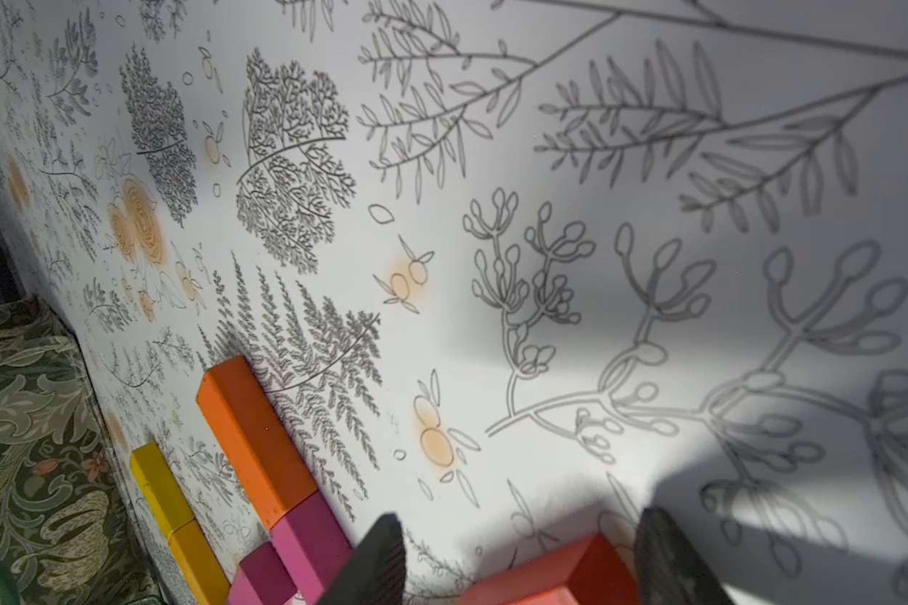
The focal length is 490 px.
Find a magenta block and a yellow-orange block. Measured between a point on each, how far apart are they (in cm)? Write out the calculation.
Magenta block: pixel (310, 540), depth ~ 17.6 cm
Yellow-orange block: pixel (151, 471), depth ~ 32.9 cm
Offset across the image ~ 17.7 cm
Depth offset = 32.9 - 17.6 = 15.3 cm
Straight-line distance = sqrt(offset across the image**2 + depth offset**2) = sqrt(17.7**2 + 15.3**2) = 23.4 cm
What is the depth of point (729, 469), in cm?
8.4
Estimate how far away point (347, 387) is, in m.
0.15
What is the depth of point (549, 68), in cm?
8.4
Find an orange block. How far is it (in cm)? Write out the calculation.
Pixel: (276, 480)
Edges: (214, 367), (291, 507)
Apparent span = sqrt((291 - 214)**2 + (507 - 367)**2) = 160 px
Physical span ~ 5.9 cm
Depth = focal length * physical span / apparent span = 490 * 5.9 / 160 = 18.1 cm
